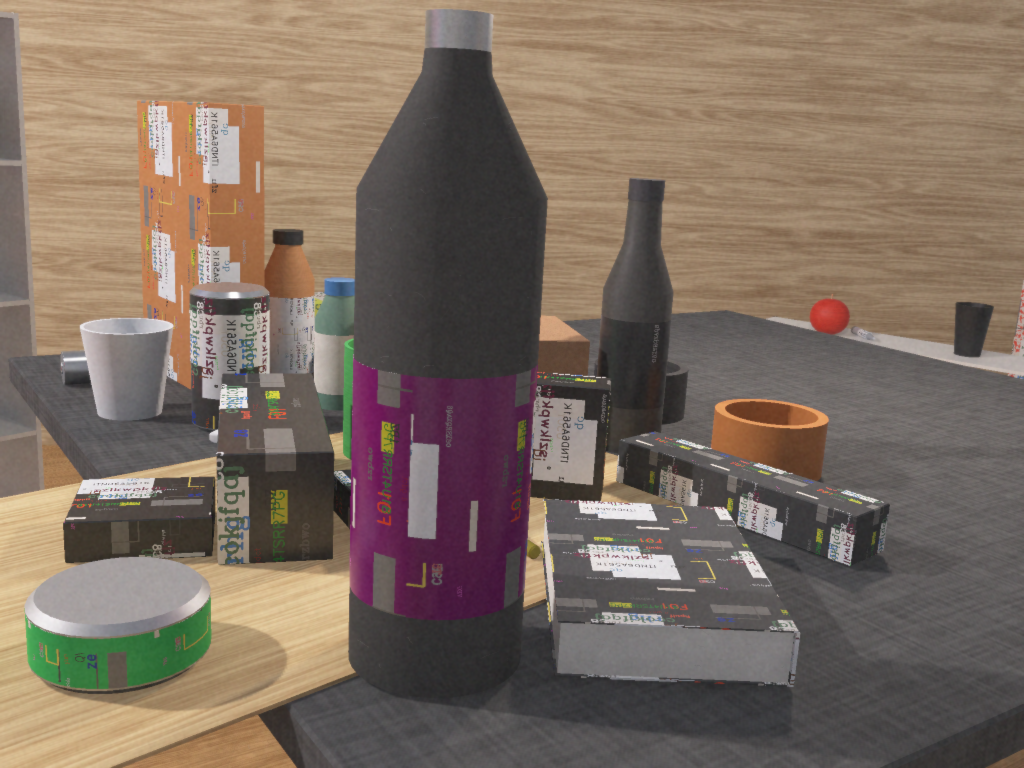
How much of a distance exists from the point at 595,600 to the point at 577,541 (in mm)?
79

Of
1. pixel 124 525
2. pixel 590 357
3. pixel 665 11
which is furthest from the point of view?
pixel 665 11

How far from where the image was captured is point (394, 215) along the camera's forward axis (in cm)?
44.8

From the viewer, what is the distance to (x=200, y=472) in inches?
31.04

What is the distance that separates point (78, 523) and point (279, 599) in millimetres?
133

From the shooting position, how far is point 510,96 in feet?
10.294

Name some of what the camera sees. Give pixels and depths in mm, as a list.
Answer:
- bottle (637,319): 871 mm
- can (118,625): 475 mm

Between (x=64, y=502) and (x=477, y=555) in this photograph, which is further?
(x=64, y=502)

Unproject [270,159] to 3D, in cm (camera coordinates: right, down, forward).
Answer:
(-71.8, -66.7, 311.2)

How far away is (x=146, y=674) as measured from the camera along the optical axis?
0.483 metres

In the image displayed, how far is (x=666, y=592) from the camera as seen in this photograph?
55.1cm

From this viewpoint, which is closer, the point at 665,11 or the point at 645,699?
the point at 645,699

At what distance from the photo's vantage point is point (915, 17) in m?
3.202

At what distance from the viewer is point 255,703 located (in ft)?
1.579

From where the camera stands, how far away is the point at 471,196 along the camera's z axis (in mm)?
441

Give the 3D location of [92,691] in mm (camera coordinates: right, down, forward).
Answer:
(-191, 140, 478)

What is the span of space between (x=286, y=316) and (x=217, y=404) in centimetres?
16.9

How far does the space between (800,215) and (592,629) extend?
9.852ft
